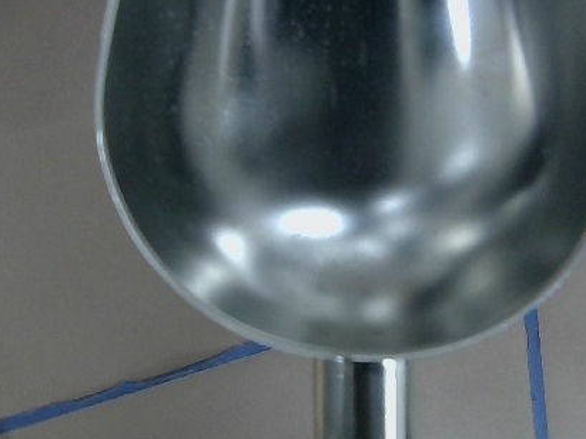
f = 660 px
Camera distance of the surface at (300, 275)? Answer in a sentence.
The picture puts the surface at (300, 275) at a depth of 106 mm.
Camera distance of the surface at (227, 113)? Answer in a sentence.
The picture puts the surface at (227, 113) at a depth of 110 mm.
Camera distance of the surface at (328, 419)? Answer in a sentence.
The picture puts the surface at (328, 419) at a depth of 94 mm.
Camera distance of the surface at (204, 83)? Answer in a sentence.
The picture puts the surface at (204, 83) at a depth of 111 mm.
